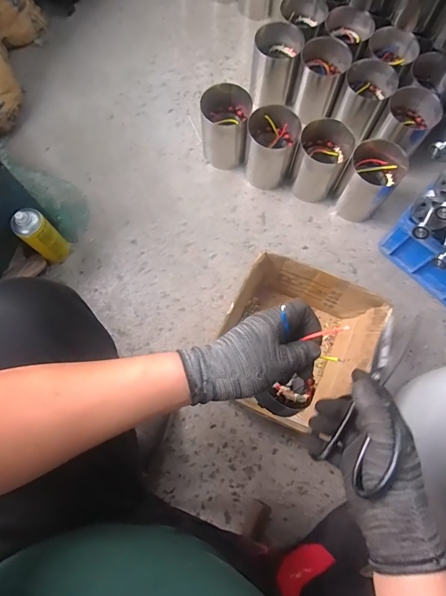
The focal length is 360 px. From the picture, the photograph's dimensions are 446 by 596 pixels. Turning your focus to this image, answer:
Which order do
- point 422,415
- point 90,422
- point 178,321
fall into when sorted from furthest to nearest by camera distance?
point 178,321 → point 422,415 → point 90,422

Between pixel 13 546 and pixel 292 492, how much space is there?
0.55 m

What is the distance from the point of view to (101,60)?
106.6 centimetres

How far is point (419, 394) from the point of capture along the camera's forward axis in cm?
67.2

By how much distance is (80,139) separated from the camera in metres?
0.97

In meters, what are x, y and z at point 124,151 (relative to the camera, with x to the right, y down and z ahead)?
(-0.255, -0.378, 0.945)

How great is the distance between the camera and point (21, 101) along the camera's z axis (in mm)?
973

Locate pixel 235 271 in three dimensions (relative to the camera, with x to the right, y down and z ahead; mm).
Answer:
(31, -66, 891)

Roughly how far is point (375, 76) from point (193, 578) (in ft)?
3.38

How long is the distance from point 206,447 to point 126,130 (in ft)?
2.68

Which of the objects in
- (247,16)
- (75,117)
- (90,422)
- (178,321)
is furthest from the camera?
(247,16)

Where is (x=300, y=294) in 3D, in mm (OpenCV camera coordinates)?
(174, -7, 819)

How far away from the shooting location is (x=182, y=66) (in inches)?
41.07

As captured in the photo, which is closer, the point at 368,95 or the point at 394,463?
the point at 394,463

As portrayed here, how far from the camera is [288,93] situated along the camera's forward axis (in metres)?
0.98

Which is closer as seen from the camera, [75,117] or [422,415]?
[422,415]

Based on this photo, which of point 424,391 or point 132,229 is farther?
point 132,229

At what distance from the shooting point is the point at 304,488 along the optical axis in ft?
2.48

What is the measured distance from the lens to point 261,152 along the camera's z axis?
0.85 metres

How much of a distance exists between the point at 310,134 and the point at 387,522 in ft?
2.57

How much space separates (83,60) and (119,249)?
24.54 inches

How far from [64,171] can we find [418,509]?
1006mm

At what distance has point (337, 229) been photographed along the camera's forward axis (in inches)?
36.18
